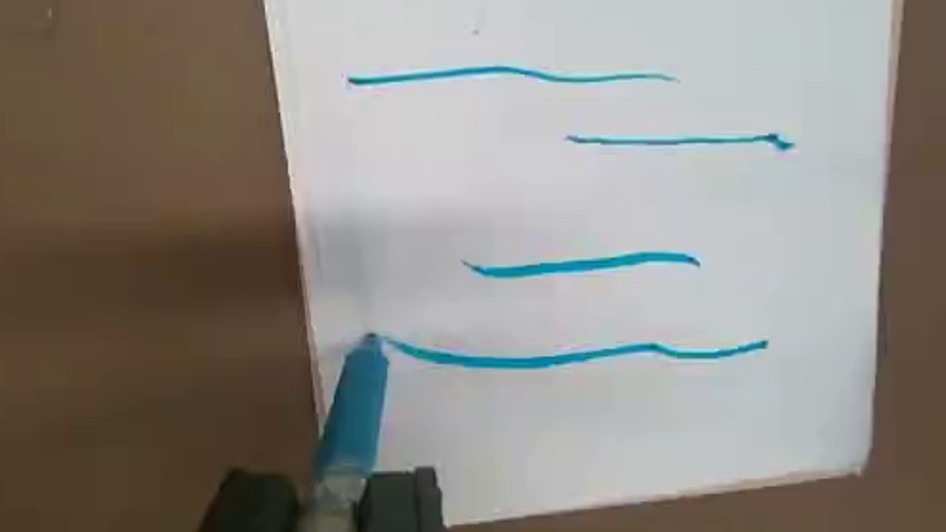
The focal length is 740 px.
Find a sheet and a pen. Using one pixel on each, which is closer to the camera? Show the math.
Sheet: pixel (601, 439), depth ≈ 29.2 cm
Pen: pixel (355, 414), depth ≈ 19.7 cm
Compare the depths: 19.7 < 29.2
Answer: pen
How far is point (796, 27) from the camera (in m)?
0.258
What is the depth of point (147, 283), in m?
0.263
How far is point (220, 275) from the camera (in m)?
0.265
